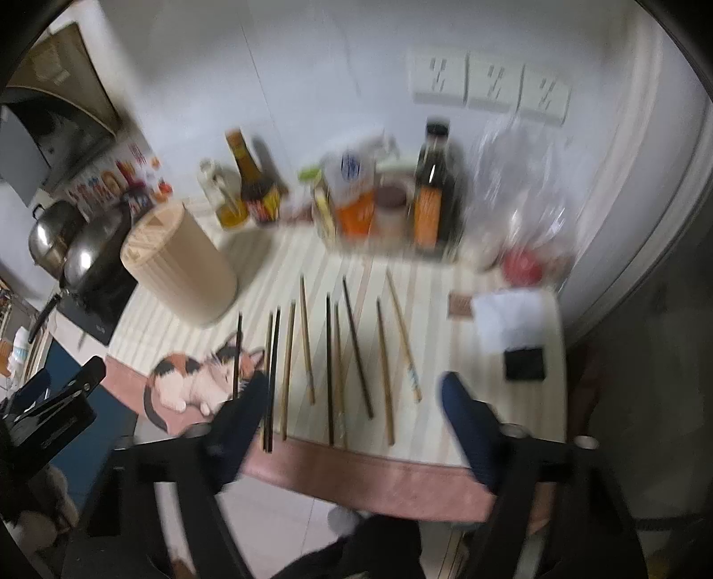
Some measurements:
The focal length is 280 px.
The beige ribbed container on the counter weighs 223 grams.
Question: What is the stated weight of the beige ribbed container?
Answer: 223 grams

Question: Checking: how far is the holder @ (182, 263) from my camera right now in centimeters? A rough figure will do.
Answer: around 37 cm

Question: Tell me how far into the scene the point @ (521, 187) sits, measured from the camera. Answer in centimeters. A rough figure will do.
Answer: around 34 cm

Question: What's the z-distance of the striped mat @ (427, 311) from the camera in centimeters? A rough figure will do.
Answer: around 44 cm

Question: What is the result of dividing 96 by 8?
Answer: It is 12.

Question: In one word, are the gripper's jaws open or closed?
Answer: Open

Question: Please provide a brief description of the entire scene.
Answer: The photo shows a kitchen counter with a striped covering decorated with a picture of a cat, on which several dark and light chopsticks are laid out. A beige ribbed container, several bottles and other items stand towards the back near a pale wall with sockets. Pots are visible on the left, and parts of the gripper appear along the lower edge.

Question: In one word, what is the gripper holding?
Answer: Nothing

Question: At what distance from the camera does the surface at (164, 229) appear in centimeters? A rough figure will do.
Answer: around 35 cm

